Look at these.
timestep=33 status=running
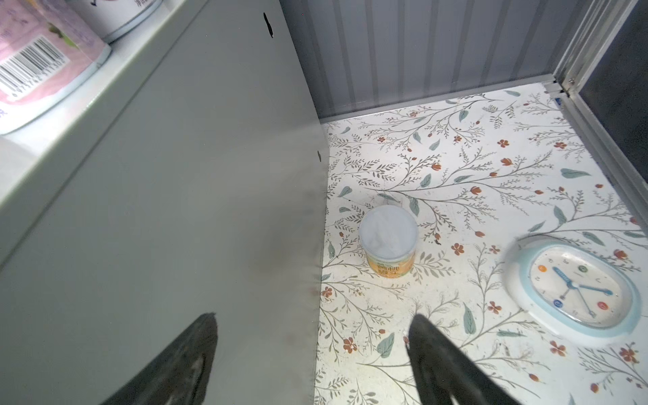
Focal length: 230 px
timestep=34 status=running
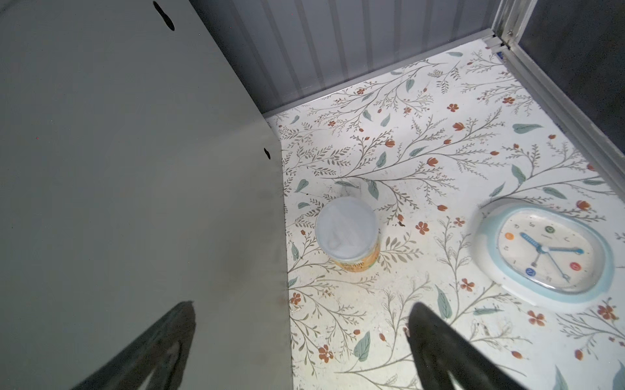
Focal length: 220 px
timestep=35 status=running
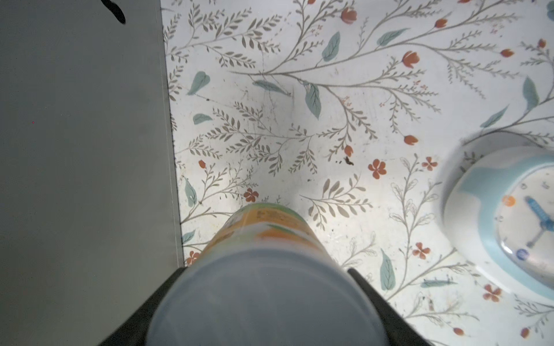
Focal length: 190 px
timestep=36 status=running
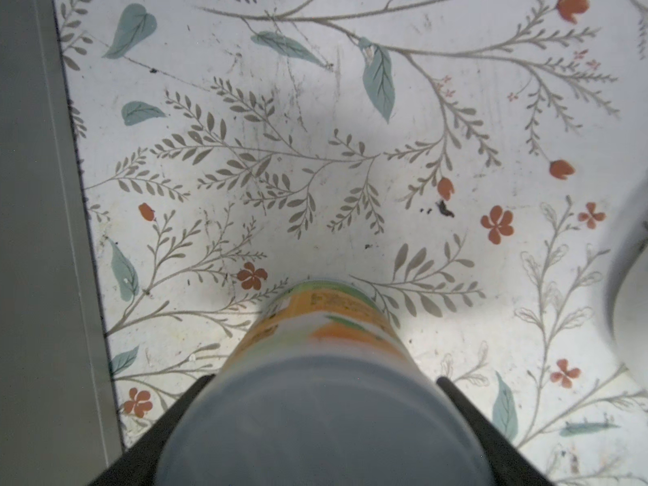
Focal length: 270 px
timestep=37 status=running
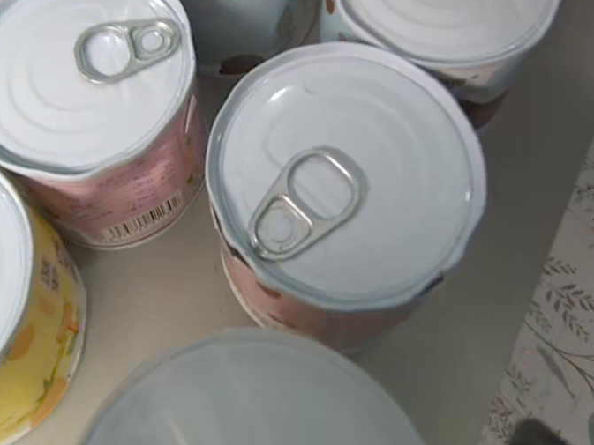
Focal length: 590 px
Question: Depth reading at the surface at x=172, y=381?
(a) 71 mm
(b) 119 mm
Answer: b

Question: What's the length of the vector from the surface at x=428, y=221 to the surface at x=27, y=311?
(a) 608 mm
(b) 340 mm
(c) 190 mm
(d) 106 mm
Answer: d

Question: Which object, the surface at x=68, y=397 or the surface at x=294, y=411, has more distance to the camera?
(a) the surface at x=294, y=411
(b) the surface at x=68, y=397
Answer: b

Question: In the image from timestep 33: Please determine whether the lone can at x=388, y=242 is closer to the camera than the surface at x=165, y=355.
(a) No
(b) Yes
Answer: a

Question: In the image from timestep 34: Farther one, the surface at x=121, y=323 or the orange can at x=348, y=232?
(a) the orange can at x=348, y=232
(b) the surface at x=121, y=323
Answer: a

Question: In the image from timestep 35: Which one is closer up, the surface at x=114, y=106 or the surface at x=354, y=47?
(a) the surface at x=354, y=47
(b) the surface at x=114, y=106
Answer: b

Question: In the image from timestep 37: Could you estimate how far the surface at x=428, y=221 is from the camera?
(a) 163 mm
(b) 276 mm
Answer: a

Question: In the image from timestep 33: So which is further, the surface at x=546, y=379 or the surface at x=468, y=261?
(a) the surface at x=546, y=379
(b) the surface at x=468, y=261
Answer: b

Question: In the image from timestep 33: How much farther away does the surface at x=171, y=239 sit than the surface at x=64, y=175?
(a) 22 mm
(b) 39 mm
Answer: b

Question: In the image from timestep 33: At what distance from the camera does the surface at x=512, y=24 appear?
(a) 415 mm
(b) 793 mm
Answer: a

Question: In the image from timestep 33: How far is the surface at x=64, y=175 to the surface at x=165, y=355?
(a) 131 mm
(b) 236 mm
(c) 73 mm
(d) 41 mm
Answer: c

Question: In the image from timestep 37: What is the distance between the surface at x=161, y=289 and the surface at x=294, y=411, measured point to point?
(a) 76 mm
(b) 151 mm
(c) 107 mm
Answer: c

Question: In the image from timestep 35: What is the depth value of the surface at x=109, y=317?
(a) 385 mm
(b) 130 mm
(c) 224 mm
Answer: b

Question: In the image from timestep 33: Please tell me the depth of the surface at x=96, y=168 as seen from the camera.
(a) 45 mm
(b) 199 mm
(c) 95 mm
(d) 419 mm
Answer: c

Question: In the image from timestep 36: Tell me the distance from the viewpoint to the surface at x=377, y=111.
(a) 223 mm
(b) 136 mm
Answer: b

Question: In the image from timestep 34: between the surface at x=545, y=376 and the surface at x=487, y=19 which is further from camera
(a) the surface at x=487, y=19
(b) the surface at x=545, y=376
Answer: a

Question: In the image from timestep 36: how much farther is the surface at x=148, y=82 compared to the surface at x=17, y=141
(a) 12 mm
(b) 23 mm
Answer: b

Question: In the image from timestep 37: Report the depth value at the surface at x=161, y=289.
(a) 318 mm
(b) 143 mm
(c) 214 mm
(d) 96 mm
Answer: c

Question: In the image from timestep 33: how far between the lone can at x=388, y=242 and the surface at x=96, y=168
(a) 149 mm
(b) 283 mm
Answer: b

